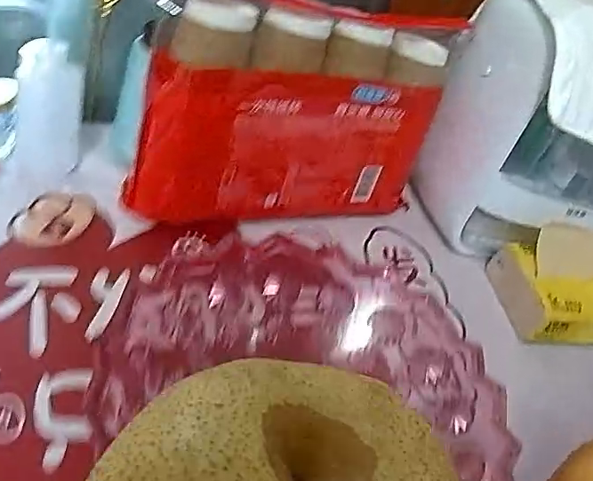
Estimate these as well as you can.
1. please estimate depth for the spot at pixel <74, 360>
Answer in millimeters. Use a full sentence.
In camera coordinates, the spot at pixel <74, 360> has a depth of 351 mm.
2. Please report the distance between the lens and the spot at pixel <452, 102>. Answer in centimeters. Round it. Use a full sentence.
The estimated depth of the spot at pixel <452, 102> from the camera is 55 cm.
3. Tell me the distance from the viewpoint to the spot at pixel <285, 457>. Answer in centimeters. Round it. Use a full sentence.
The range from the camera to the spot at pixel <285, 457> is 8 cm.
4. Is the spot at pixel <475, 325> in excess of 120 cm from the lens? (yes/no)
No
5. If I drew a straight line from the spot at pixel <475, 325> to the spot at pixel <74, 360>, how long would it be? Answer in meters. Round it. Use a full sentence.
Between the spot at pixel <475, 325> and the spot at pixel <74, 360>, the distance is 0.36 m.
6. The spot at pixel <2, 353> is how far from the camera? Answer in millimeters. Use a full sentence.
Seen from the camera, the spot at pixel <2, 353> lies at a depth of 336 mm.
